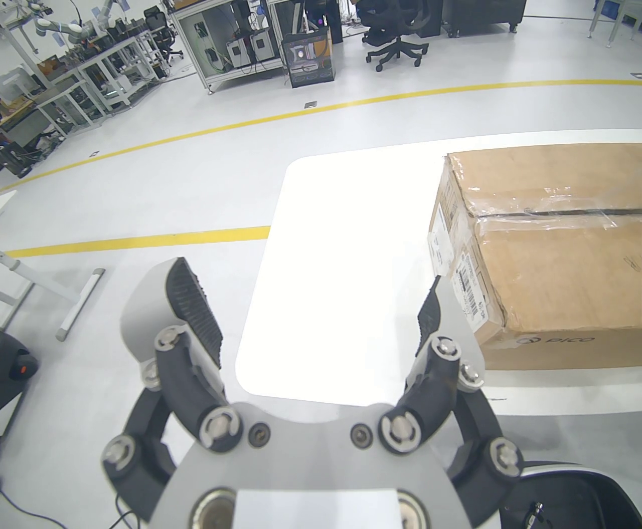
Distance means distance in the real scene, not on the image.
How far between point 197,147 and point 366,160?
223.7 cm

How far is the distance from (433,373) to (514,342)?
7.57 inches

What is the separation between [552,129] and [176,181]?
2.76 metres

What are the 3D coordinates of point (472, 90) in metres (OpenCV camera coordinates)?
(1.332, -1.466, 1.861)

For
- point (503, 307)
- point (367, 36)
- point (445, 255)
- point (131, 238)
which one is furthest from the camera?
point (367, 36)

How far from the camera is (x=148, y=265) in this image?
1465mm

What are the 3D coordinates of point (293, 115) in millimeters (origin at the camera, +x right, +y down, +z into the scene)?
(-166, -1422, 2205)

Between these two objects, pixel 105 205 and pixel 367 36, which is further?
pixel 367 36

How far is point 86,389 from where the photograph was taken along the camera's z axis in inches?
41.88

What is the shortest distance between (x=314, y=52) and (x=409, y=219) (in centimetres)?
284.8

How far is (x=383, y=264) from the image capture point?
0.43 meters

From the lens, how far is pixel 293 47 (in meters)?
2.34

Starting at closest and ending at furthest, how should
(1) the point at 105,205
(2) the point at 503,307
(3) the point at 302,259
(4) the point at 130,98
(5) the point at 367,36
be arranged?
(2) the point at 503,307
(3) the point at 302,259
(1) the point at 105,205
(5) the point at 367,36
(4) the point at 130,98

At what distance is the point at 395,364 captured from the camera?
1.104 feet

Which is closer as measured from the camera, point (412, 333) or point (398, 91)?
point (412, 333)

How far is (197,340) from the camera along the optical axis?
3.47 inches

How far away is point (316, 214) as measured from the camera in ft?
1.75

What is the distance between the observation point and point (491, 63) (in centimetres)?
207.9

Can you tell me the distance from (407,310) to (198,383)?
0.36m

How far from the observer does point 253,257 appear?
1.33 metres

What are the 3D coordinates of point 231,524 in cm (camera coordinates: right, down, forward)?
(-1.8, 5.9, 5.0)

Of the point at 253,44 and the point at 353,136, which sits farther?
the point at 253,44

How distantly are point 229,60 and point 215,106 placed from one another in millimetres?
645
